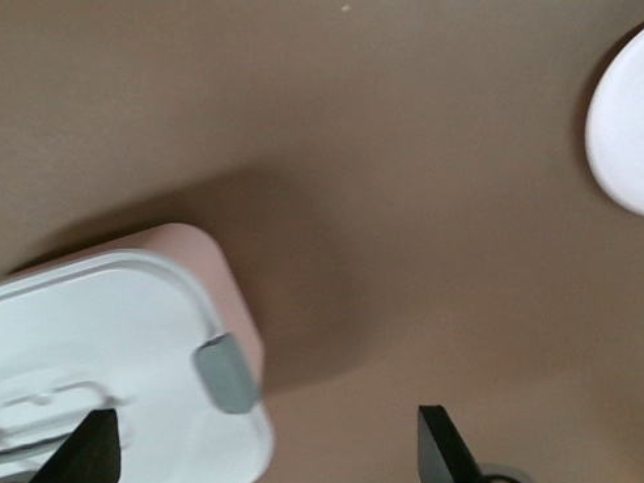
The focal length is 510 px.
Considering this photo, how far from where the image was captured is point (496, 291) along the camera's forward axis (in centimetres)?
52.3

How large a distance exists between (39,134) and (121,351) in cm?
24.1

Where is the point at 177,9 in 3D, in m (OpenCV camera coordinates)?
(-0.126, -0.201, 0.429)

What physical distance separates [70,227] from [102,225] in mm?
35

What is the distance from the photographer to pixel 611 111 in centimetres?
44.8

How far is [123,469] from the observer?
0.42 metres

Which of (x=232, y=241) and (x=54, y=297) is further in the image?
(x=232, y=241)

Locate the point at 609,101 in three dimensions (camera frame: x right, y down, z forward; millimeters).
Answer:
(250, -122, 445)

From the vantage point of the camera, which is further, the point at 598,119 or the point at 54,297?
the point at 598,119

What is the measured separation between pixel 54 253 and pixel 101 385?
196mm

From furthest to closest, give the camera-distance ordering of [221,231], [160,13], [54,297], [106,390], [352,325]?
[352,325] > [221,231] > [160,13] > [106,390] > [54,297]

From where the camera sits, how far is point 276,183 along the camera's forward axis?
0.49m

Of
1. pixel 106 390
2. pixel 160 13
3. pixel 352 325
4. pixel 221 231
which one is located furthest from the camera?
pixel 352 325

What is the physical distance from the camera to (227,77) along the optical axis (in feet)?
1.48

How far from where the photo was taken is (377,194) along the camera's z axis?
0.49 metres

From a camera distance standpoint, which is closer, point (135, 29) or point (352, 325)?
point (135, 29)

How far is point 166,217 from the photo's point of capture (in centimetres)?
50.2

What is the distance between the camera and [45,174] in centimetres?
48.7

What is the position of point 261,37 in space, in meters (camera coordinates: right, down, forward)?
(-0.053, -0.179, 0.437)

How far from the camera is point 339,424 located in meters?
0.59

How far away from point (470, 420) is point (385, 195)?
28.8 centimetres

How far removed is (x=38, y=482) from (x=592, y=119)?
1.560 ft

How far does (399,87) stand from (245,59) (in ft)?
0.46
